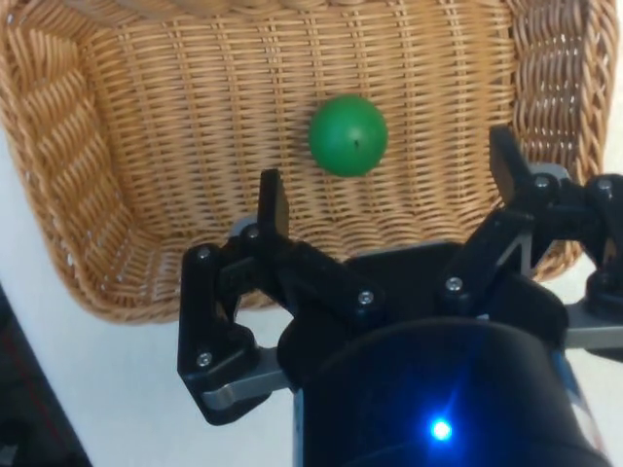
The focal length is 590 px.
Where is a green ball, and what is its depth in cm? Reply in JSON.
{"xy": [347, 126], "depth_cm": 31.8}
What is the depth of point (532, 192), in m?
0.173
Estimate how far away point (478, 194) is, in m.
0.370
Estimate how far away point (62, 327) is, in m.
0.419
